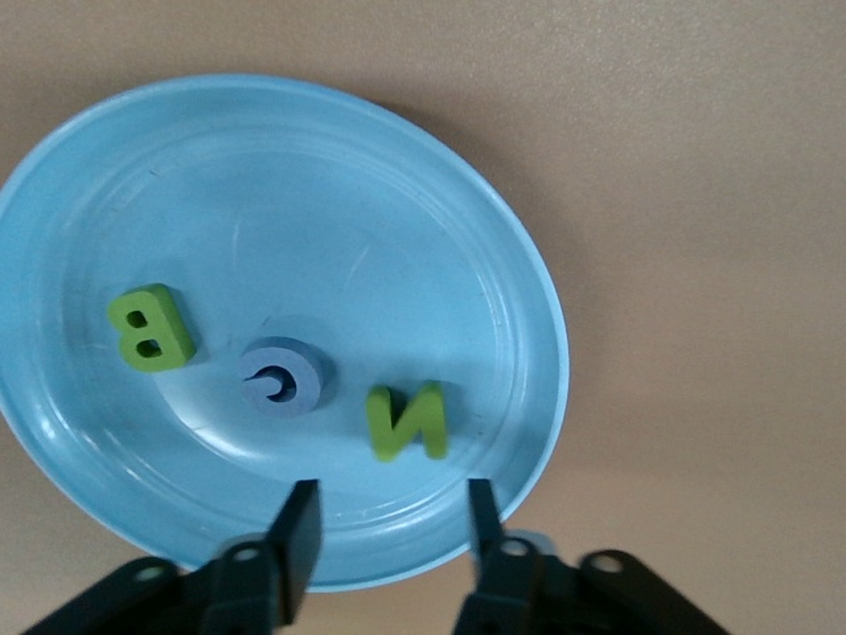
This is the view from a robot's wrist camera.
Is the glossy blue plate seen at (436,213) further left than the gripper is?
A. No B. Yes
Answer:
A
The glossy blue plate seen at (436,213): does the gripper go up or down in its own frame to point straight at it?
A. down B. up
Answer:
B
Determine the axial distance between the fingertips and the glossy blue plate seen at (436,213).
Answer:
1.1 cm
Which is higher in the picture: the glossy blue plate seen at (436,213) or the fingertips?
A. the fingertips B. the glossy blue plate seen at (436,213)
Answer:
B
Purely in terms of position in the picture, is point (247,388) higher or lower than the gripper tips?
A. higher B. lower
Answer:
A
